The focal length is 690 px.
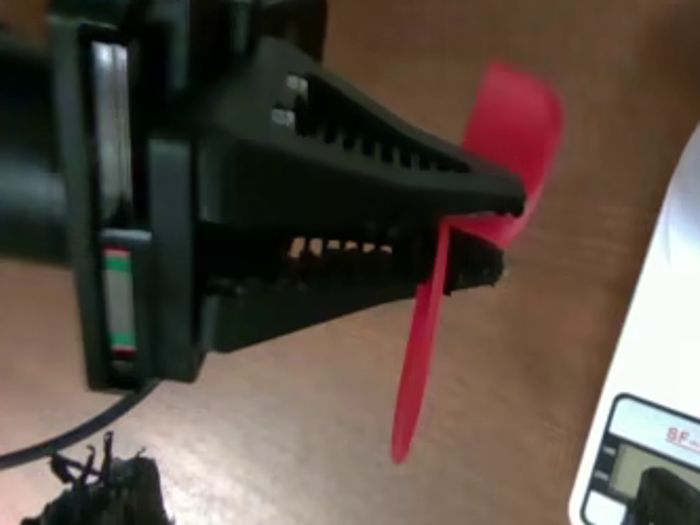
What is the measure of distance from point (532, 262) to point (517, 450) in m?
0.087

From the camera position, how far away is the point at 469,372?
32.7 centimetres

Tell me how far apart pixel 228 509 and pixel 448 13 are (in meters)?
0.304

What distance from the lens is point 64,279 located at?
52.3cm

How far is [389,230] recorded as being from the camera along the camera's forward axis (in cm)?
17.1

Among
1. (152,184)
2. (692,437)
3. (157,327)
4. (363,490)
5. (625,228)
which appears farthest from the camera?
(363,490)

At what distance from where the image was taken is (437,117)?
1.215 feet

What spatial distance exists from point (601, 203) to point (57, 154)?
0.239 meters

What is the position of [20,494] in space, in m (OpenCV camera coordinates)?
(-0.226, 0.160, 0.491)

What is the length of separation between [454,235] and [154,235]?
7.3cm

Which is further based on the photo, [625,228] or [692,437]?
[625,228]

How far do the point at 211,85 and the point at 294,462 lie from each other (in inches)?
10.52

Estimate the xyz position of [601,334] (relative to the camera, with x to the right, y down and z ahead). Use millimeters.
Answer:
(111, 32, 295)

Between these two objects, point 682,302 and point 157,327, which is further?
point 682,302

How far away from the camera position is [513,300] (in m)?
0.322

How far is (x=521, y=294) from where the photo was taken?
1.050ft

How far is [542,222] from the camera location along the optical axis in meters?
0.322

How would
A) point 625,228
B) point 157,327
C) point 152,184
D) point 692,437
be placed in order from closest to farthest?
point 152,184
point 157,327
point 692,437
point 625,228

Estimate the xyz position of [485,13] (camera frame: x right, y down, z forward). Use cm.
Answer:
(7.5, -13.7, 36.8)

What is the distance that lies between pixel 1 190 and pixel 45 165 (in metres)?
0.011

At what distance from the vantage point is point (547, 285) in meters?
0.314

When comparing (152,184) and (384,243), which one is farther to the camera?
(384,243)

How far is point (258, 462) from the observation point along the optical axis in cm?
38.4
